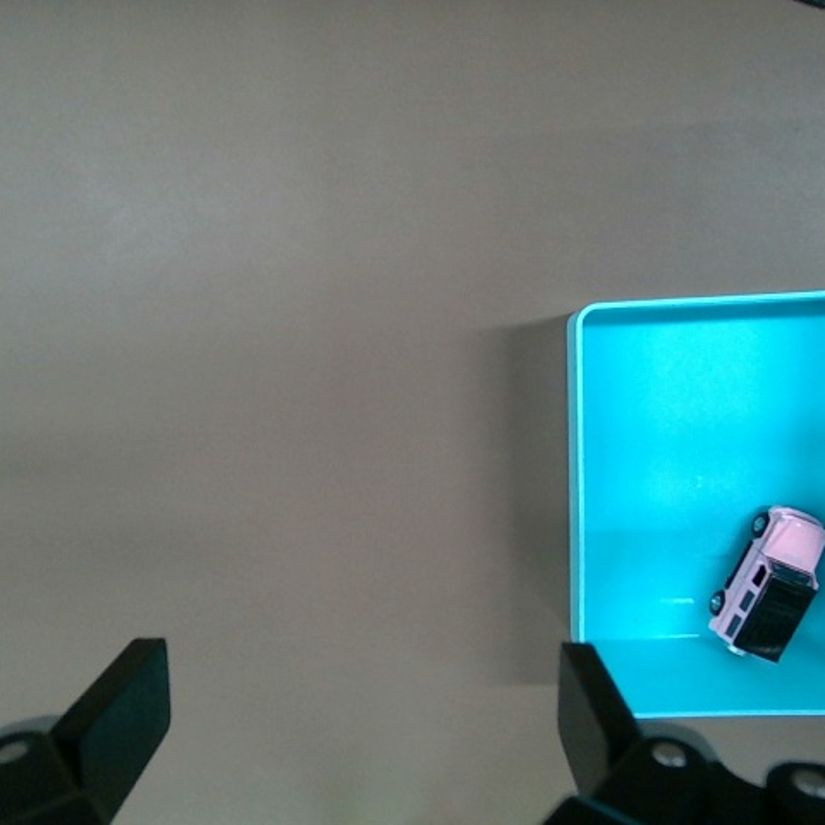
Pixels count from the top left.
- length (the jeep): 13 cm
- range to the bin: 57 cm
